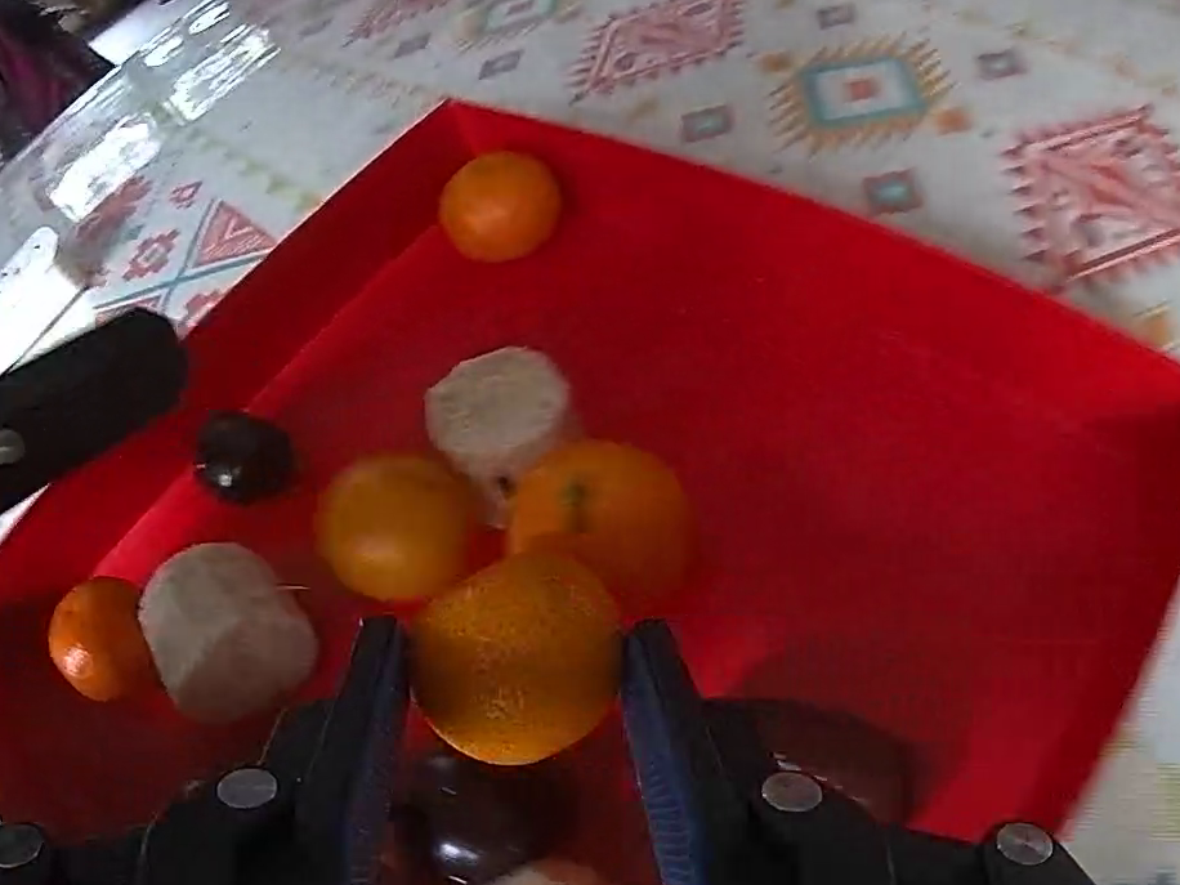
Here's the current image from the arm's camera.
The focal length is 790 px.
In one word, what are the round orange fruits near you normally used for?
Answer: Eating
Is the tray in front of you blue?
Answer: No, it's red.
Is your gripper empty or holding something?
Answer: Holding an orange fruit
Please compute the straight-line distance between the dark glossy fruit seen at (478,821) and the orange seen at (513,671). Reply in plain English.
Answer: That's roughly 1.4 inches.
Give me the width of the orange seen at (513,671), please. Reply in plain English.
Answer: About 1.3 inches, judging by the image.
